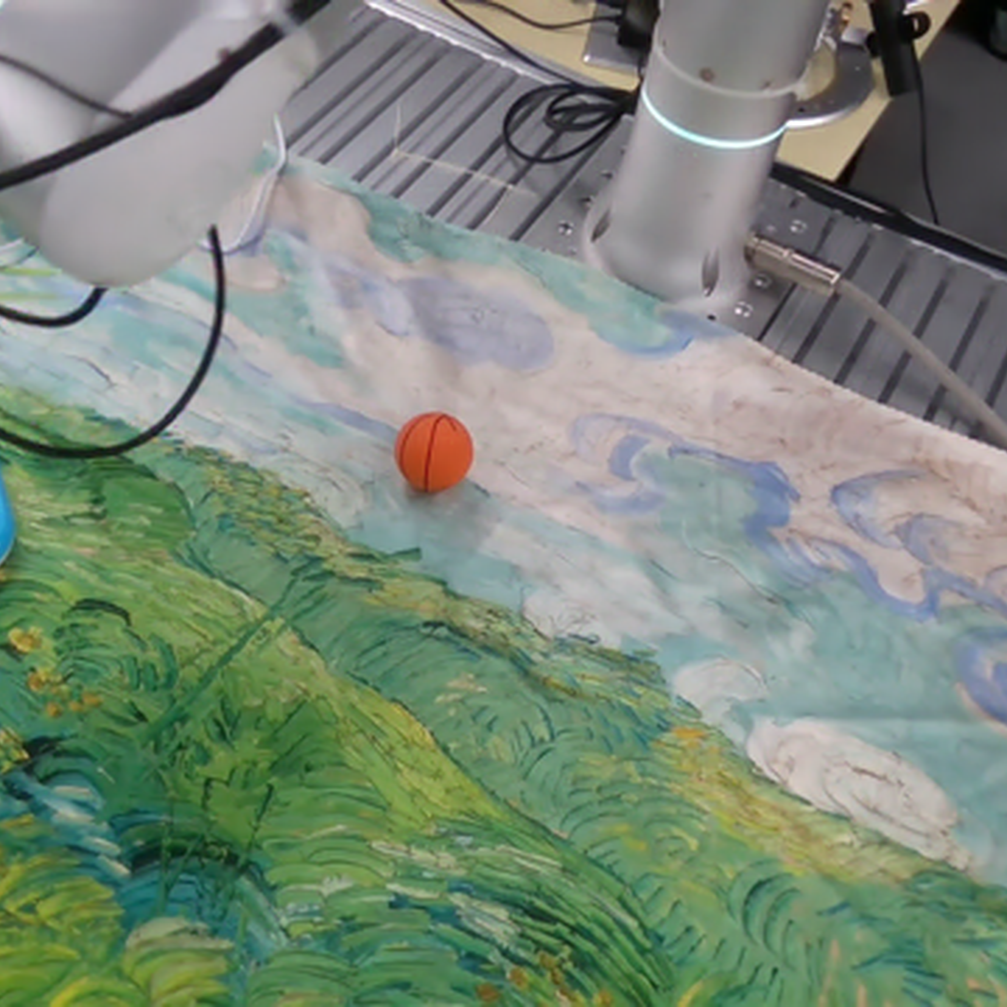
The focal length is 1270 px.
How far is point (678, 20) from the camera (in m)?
0.97
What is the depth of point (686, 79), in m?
0.99
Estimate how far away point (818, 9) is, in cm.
94.0
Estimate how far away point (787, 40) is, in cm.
94.7
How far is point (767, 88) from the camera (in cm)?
97.8
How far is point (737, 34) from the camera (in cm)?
94.2
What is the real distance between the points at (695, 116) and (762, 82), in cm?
5.8
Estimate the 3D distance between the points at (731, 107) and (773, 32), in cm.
6.8
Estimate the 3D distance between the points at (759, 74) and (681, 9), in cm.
7.7
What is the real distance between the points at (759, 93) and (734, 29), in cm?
6.0
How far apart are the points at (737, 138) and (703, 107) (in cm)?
3.9
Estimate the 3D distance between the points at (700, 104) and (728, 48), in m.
0.05
